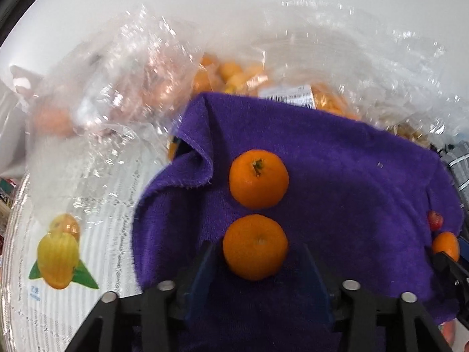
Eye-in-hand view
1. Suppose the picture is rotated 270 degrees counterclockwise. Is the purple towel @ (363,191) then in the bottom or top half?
bottom
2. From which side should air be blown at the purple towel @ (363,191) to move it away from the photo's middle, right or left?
left
